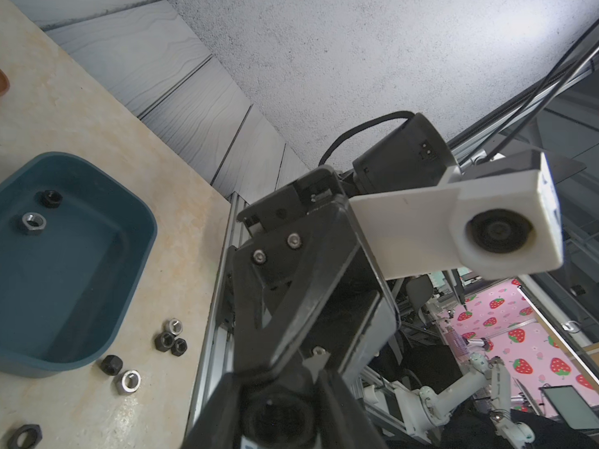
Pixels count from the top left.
the silver nut near (128, 382) up/down from approach axis (gripper frame):
Down 9.2 inches
the silver nut near (128, 382) left-right relation to gripper:
Left
gripper advance to level with the small black nut near (163, 341):
8.8 inches
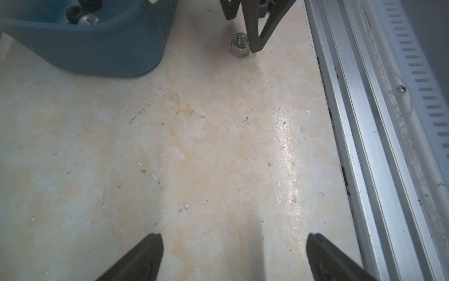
the silver nut near (239, 41) up/down from approach axis (gripper frame):
Up 4.3 inches
the silver nut near (239, 41) left-right relation to gripper:
Right
gripper advance to level with the silver nut near (239, 41):
6.4 inches
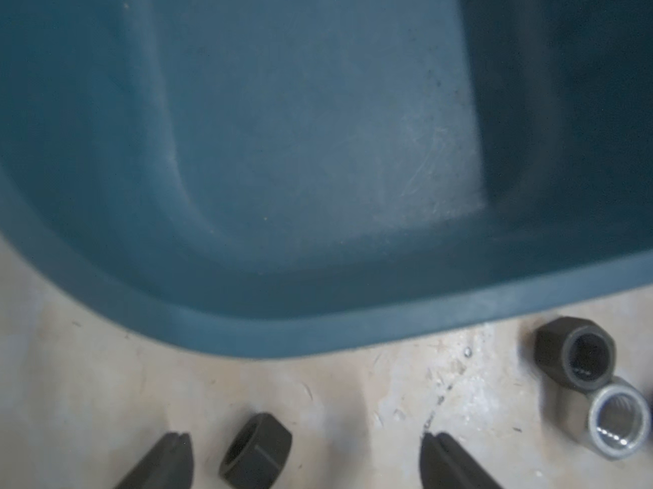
the small black nut near (573, 344) up/down from approach axis (gripper frame):
Up 0.3 inches
the small black nut near (573, 344) left-right relation to gripper:
Right
gripper advance to level with the silver nut near (607, 418):
0.7 inches
